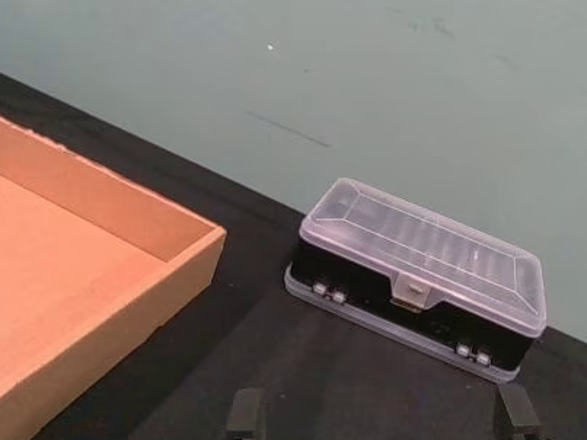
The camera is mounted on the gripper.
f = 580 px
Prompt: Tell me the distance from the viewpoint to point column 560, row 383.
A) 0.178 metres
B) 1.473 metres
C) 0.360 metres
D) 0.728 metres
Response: C

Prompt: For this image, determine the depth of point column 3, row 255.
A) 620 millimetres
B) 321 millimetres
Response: B

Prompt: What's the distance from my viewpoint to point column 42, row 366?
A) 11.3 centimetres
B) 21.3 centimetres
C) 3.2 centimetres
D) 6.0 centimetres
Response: B

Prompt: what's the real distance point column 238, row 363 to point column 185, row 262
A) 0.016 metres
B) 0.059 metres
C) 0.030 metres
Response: B

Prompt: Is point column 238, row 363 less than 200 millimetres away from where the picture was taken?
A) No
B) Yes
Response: A

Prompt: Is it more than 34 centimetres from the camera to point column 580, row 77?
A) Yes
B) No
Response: A

